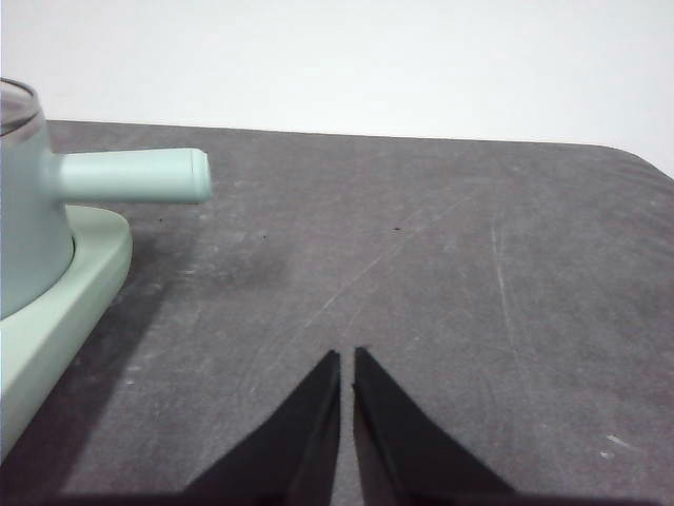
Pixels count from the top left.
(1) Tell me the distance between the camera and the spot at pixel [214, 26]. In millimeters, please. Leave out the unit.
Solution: 640
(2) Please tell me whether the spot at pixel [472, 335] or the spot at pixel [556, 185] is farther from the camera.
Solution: spot at pixel [556, 185]
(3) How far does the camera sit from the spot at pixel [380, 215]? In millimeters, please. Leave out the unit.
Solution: 484
